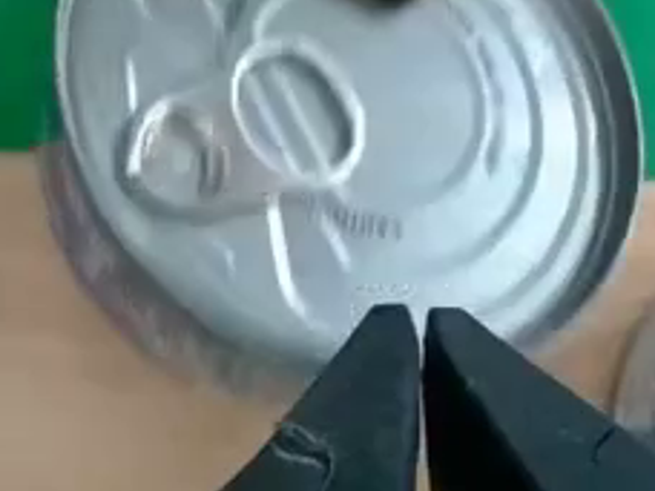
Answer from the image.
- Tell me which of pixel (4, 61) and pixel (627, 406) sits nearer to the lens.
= pixel (627, 406)
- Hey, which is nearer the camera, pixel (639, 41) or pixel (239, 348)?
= pixel (239, 348)
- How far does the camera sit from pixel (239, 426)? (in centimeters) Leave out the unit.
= 17.3
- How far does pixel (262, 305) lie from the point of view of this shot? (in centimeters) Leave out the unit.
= 11.9
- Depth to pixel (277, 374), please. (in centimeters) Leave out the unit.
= 12.4
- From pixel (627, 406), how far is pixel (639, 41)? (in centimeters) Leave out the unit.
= 25.2
